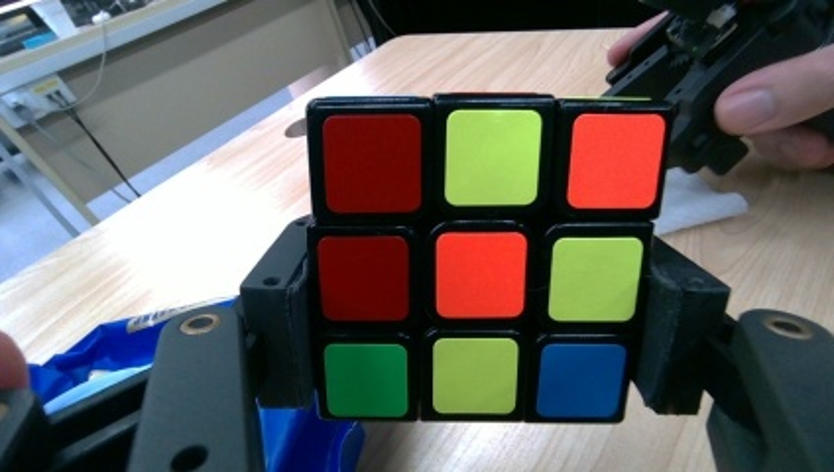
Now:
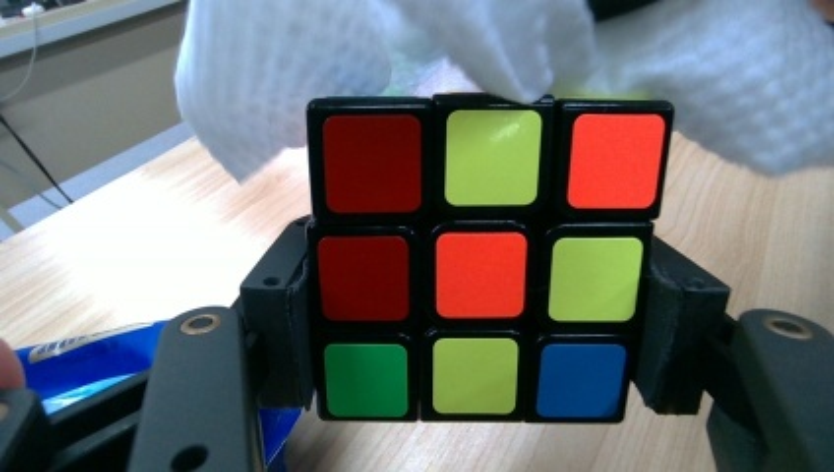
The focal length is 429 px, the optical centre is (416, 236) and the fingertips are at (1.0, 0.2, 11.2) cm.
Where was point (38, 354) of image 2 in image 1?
[134, 325]
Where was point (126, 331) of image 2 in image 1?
[205, 305]
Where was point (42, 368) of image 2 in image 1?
[138, 338]
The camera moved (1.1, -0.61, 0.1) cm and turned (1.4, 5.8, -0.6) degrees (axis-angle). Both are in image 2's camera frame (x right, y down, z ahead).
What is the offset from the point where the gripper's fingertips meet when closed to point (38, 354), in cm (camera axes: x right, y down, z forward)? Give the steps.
Same point in image 1: (134, 325)
Lens distortion: small
With the camera's turn undone = (134, 325) rotated by (-1.4, -5.8, 0.6) degrees = (64, 340)
Shift in x = 64 - 38 = 26 px
Pixels from centre = 64 - 416 = -352 px
Depth = (focal length * move right - pixels from centre * move ahead) / shift = (429 * 1.1 - (-352) * 0.1) / 26 = (471.9 - (-35.2)) / 26 = 507.1 / 26 = 19.5 cm
Right of the camera: about -17.4 cm
Down from the camera: about 5.5 cm
From the fingertips = (right, down, depth) - fingertips = (-17.4, 5.5, 19.5) - (1.0, 0.2, 11.2) = (-18.4, 5.3, 8.3) cm
Is that point where the fingertips would close? no
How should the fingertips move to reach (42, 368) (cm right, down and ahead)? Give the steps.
Same point in image 1: (138, 338)
Lens distortion: small
With the camera's turn undone = (138, 338) rotated by (-1.4, -5.8, 0.6) degrees = (68, 354)
Shift in x = 68 - 42 = 26 px
Pixels from centre = 68 - 416 = -348 px
Depth = (focal length * move right - pixels from centre * move ahead) / shift = (429 * 1.1 - (-348) * 0.1) / 26 = (471.9 - (-34.8)) / 26 = 506.7 / 26 = 19.5 cm
Right of the camera: about -17.2 cm
Down from the camera: about 6.1 cm
From the fingertips = (right, down, depth) - fingertips = (-17.2, 6.1, 19.5) - (1.0, 0.2, 11.2) = (-18.2, 5.9, 8.3) cm
Is that point where the fingertips would close? no
